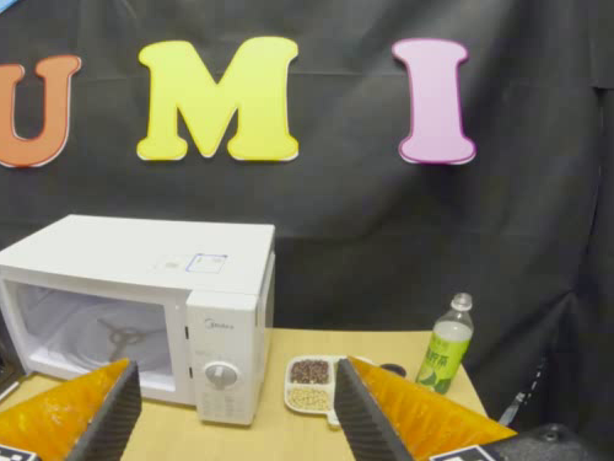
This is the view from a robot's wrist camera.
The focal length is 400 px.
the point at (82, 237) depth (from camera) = 59 cm
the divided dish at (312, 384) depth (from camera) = 61 cm
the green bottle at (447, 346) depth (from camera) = 54 cm
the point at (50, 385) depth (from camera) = 52 cm
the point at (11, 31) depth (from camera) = 61 cm
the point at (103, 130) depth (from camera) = 73 cm
